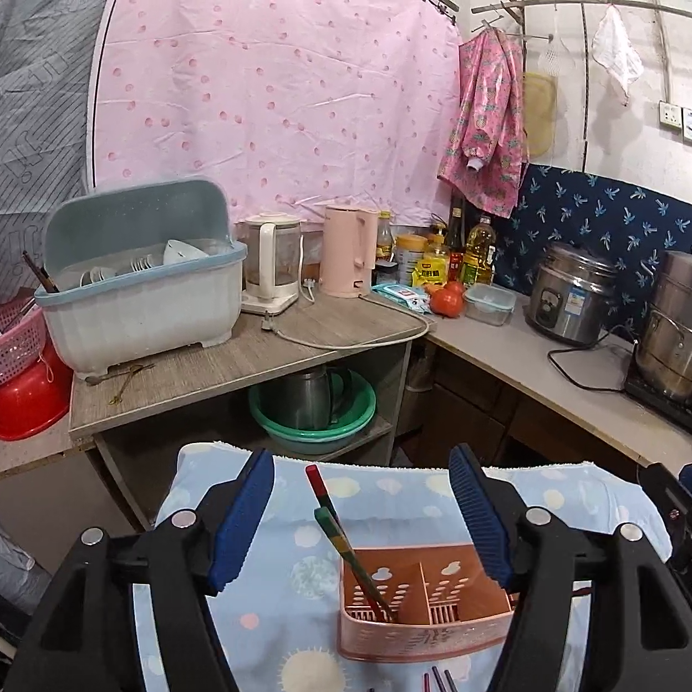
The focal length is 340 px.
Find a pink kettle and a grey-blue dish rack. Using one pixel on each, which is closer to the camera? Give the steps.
Pink kettle: pixel (347, 249), depth ≈ 85.7 cm
Grey-blue dish rack: pixel (142, 294), depth ≈ 46.7 cm
Depths: 46.7 < 85.7
Closer: grey-blue dish rack
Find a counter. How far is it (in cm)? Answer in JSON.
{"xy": [340, 326], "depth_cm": 75.3}
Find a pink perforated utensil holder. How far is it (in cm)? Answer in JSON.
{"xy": [422, 601], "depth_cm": 21.7}
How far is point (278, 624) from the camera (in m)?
0.262
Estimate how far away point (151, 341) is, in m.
0.529
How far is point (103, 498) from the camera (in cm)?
49.7
